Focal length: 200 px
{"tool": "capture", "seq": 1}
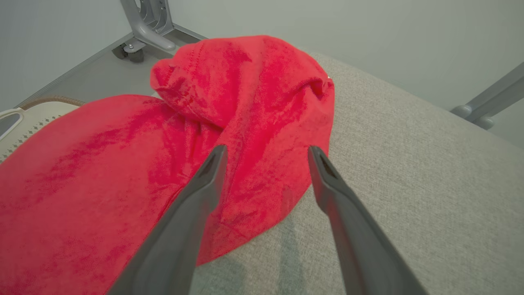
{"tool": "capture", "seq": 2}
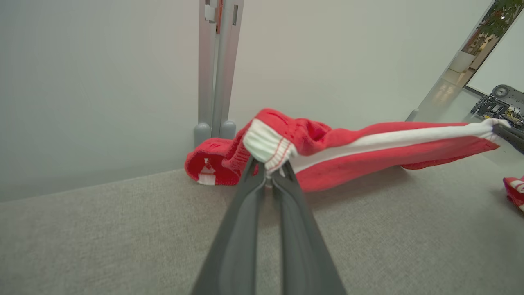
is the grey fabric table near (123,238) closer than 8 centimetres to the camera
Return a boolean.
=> false
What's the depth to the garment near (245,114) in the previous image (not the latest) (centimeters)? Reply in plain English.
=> It's about 13.6 centimetres away.
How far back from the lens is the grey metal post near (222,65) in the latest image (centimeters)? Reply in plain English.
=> Maybe 42.7 centimetres.
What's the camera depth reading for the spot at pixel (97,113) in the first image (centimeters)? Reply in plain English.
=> The depth is 15.1 centimetres.
